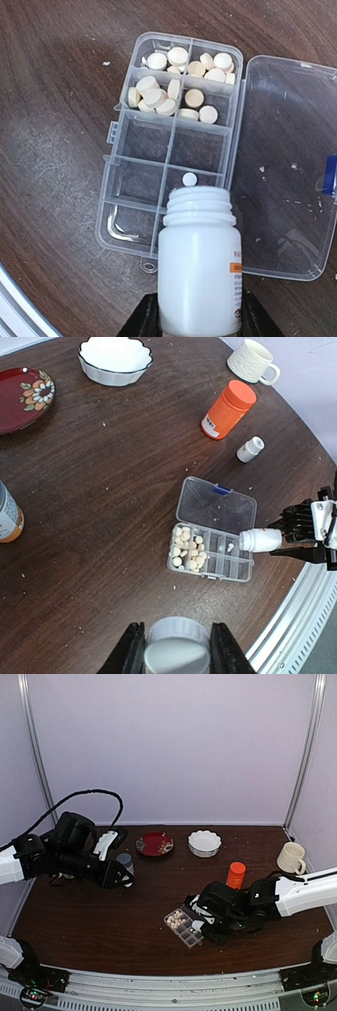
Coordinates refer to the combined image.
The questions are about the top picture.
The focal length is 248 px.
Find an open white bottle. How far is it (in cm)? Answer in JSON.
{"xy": [199, 270], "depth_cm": 7.8}
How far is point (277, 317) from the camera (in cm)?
14.9
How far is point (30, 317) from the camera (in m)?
0.134
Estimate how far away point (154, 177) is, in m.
0.143
